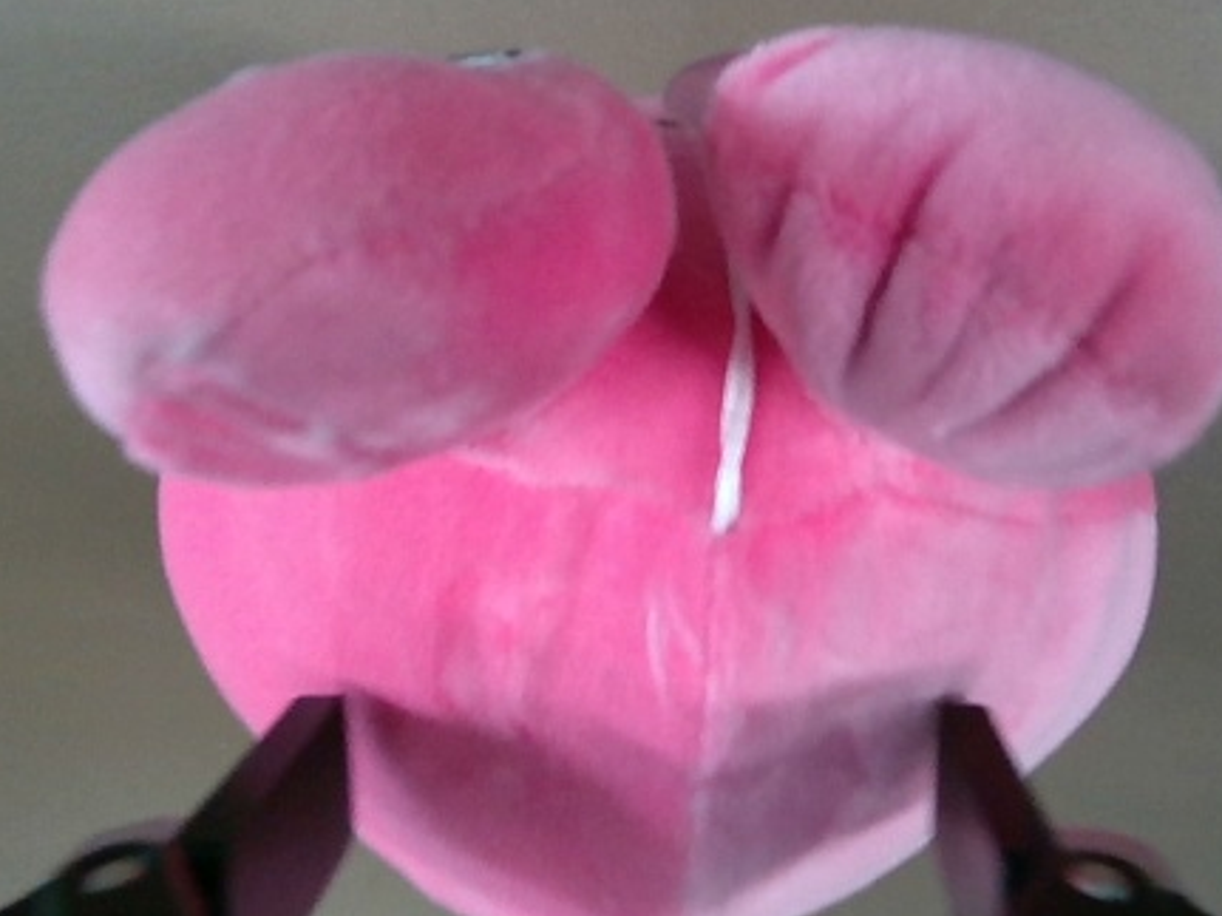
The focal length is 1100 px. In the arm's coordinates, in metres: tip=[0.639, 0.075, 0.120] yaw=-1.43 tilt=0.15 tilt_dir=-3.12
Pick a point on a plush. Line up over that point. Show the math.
Plush: at (650, 446)
Going straight down, the gripper lands at: (652, 738)
Offset right in the image ≈ 0.003 m
Offset up in the image ≈ 0.056 m
Image right, in the arm's axes = (cos(yaw), sin(yaw)) = (cos(-1.43), sin(-1.43)) = (0.140, -0.990)
Image up, in the arm's axes = (-sin(yaw), cos(yaw)) = (0.990, 0.140)
Move = offset right * image right + offset up * image up = 0.003 * (0.140, -0.990) + 0.056 * (0.990, 0.140) = (0.056, 0.005) m
Goal = tip + move = (0.639, 0.075) + (0.056, 0.005) = (0.695, 0.080) m
Length of the move = sqrt(0.056^2 + 0.005^2) = 0.056 m
Lined up already (within 0.02 m)? 0.056 >= 0.02, so no
